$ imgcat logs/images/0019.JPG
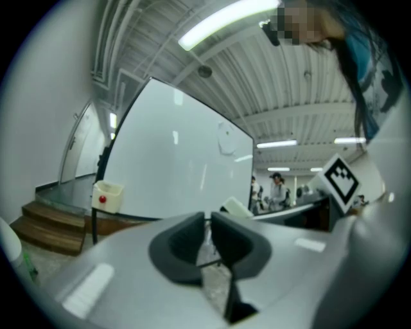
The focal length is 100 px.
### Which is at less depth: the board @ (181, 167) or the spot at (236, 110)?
the board @ (181, 167)

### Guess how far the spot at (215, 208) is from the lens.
70 cm

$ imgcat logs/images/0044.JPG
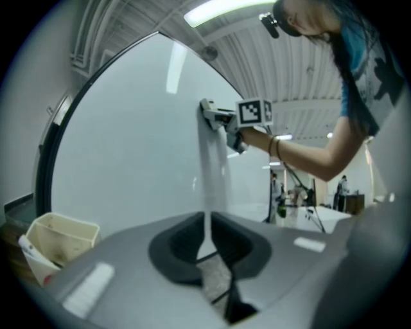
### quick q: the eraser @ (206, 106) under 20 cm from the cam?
no

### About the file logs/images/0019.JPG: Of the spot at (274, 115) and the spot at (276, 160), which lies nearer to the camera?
the spot at (274, 115)

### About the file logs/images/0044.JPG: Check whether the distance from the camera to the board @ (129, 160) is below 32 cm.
yes

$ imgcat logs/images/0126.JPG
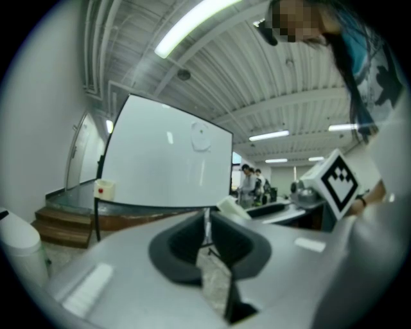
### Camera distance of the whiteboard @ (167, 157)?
76 cm

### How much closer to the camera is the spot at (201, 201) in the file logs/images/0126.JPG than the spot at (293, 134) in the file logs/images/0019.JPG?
141 cm

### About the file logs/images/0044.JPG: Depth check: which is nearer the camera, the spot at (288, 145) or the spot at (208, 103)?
the spot at (288, 145)

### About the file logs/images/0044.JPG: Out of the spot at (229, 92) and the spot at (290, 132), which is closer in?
the spot at (229, 92)

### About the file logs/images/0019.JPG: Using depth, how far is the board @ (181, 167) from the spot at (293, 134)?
341 cm

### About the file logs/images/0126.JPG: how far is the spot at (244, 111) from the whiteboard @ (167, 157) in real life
219 cm

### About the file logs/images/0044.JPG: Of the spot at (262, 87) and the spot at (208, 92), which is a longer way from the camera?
the spot at (262, 87)

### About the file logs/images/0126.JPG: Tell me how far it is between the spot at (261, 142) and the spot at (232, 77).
298 cm

